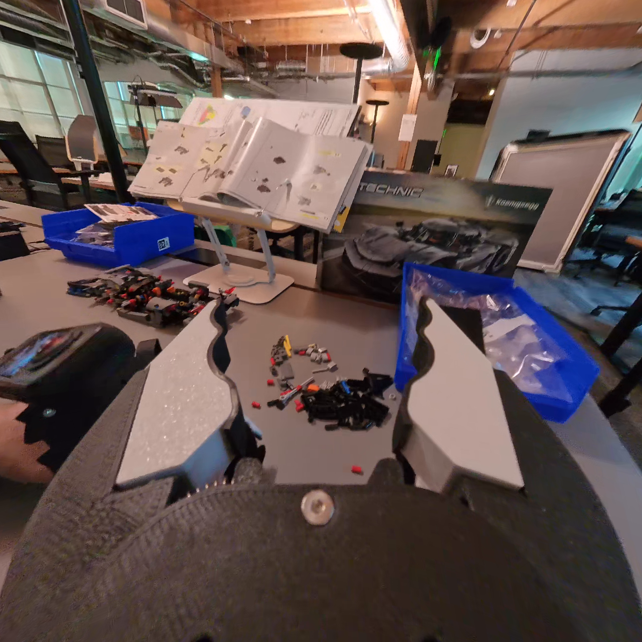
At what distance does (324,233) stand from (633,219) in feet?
13.148

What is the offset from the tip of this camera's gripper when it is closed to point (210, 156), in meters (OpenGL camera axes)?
(-0.240, 0.340, -0.428)

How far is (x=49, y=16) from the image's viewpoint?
186.98 inches

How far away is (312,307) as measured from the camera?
58.0cm

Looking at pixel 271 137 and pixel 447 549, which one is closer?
pixel 447 549

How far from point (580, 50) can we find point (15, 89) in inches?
399.54

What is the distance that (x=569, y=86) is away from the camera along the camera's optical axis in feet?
15.989

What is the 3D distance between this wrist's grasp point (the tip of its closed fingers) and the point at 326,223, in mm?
361

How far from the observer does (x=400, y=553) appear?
44 mm

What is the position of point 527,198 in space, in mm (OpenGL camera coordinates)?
(353, 209, -461)

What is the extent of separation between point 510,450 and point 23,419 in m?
0.251

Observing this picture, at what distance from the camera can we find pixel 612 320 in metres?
2.349

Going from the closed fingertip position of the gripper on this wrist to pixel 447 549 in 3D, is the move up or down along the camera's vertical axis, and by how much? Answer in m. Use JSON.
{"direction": "down", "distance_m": 0.053}

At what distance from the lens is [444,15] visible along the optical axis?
4.430 meters

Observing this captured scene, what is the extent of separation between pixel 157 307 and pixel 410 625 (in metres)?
0.502

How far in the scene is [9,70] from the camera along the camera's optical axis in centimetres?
483.3

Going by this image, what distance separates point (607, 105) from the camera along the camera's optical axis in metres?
4.719

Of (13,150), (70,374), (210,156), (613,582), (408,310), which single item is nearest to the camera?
(613,582)

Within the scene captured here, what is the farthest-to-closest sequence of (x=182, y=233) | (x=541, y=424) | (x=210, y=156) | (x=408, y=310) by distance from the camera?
(x=182, y=233) > (x=210, y=156) > (x=408, y=310) > (x=541, y=424)

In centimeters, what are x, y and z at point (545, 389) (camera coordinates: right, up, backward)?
(27.9, -8.5, -33.4)

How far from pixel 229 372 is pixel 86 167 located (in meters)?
3.421

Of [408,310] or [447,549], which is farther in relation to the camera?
[408,310]

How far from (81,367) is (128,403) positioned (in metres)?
0.083

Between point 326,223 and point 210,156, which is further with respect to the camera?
point 210,156

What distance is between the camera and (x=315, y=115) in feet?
1.827

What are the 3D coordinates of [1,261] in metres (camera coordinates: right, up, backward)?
(-0.760, 0.140, -0.641)

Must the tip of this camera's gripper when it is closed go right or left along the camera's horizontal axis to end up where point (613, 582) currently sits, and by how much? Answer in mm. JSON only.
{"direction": "right", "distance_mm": 48}
